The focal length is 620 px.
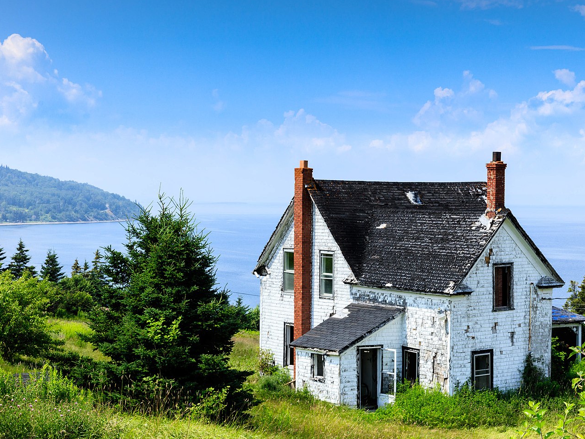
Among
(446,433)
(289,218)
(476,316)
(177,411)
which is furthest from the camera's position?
(289,218)

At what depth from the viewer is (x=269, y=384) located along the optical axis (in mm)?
24207

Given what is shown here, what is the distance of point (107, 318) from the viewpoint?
1526 centimetres

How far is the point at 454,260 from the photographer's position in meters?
23.2

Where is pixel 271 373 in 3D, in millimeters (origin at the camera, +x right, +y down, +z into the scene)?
(-907, 6588, 26726)

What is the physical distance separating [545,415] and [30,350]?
56.9ft

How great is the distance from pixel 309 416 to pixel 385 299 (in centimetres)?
818

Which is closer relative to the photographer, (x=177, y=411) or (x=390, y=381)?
(x=177, y=411)

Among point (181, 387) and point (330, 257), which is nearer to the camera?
point (181, 387)

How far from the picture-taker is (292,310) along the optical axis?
89.1ft

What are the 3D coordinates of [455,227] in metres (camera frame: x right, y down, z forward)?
(6.42, 0.33, 24.58)

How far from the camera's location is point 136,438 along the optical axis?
9.50 m

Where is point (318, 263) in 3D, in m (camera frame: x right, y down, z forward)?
(1.10, 1.86, 26.30)

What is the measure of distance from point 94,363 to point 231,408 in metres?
3.40

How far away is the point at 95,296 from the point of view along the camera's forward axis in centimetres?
1752

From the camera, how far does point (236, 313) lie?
1486cm

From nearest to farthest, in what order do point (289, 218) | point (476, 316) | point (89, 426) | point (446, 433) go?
1. point (89, 426)
2. point (446, 433)
3. point (476, 316)
4. point (289, 218)

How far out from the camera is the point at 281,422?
1464cm

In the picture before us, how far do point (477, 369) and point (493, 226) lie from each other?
17.4 ft

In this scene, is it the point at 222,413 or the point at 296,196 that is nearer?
the point at 222,413

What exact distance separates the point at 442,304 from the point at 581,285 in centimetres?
4251

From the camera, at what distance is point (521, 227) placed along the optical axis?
2480 centimetres

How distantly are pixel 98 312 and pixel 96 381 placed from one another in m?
2.04
